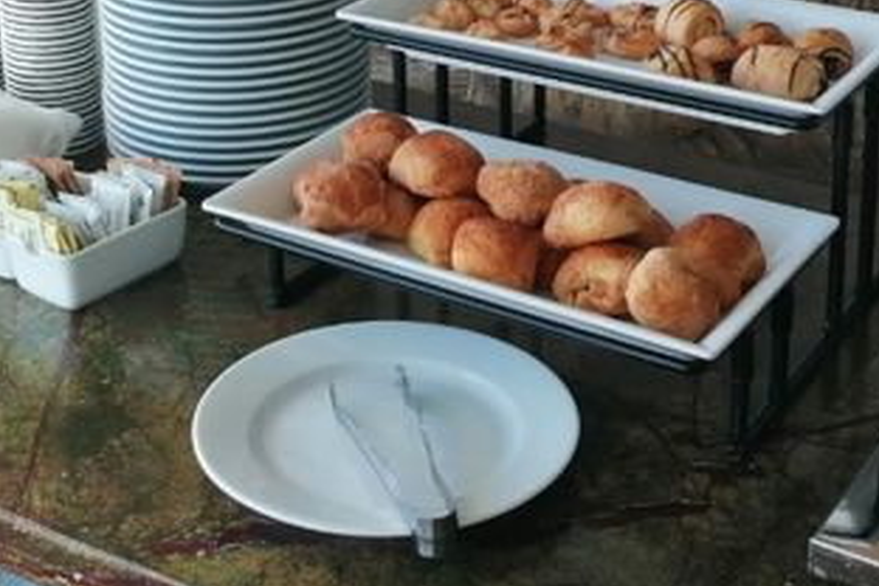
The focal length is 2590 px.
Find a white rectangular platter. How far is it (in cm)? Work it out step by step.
Location: (547, 311)
Edge pixels: (204, 204), (801, 266)
Span in the image = √((801 − 204)² + (266 − 204)²) = 600 px
Physical span ≈ 30.6 cm
Distance = focal length × physical span / span in the image = 2590 × 30.6 / 600 = 132.1 cm
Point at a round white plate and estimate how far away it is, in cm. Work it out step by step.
Location: (325, 466)
Edge pixels: (190, 435), (576, 415)
Span in the image = √((576 − 190)² + (435 − 415)²) = 387 px
Physical span ≈ 19.2 cm
Distance = focal length × physical span / span in the image = 2590 × 19.2 / 387 = 128.5 cm
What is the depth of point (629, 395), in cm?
133.0
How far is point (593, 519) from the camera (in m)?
1.233
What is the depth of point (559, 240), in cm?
130.7
